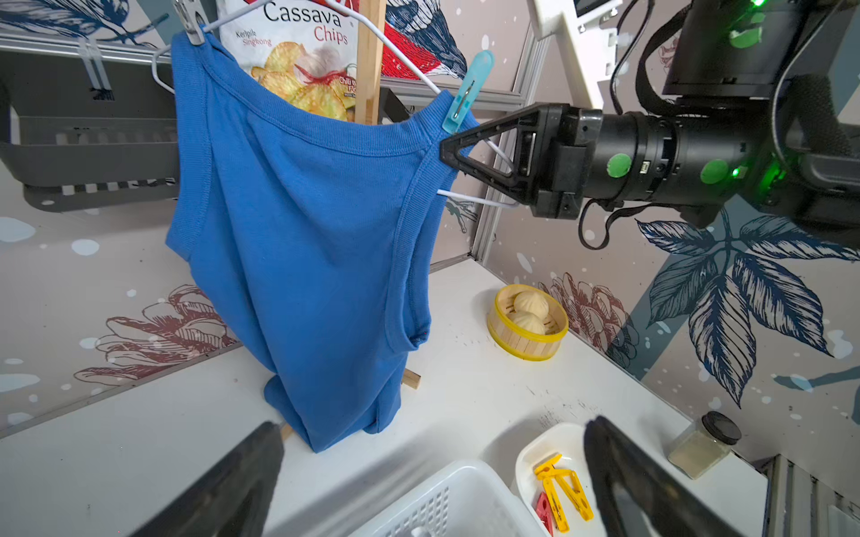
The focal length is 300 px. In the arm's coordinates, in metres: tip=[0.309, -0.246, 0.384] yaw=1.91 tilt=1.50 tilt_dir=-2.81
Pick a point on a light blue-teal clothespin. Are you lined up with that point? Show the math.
Light blue-teal clothespin: at (482, 64)
Going straight down, the gripper lands: below the image
Error right in the image ≈ 0.024 m
Error up in the image ≈ 0.204 m
Image right, in the arm's axes = (cos(yaw), sin(yaw)) = (cos(1.91), sin(1.91)) = (-0.333, 0.943)
Image up, in the arm's axes = (-sin(yaw), cos(yaw)) = (-0.943, -0.333)
Move = error right · image right + error up · image up = 0.024 · (-0.333, 0.943) + 0.204 · (-0.943, -0.333) = (-0.200, -0.045) m
Target = tip + move = (0.309, -0.246) + (-0.200, -0.045) = (0.109, -0.291) m
Length of the move = √((-0.200)² + (-0.045)²) = 0.205 m
Lined up (within 0.02 m)? 0.205 ≥ 0.02, so no
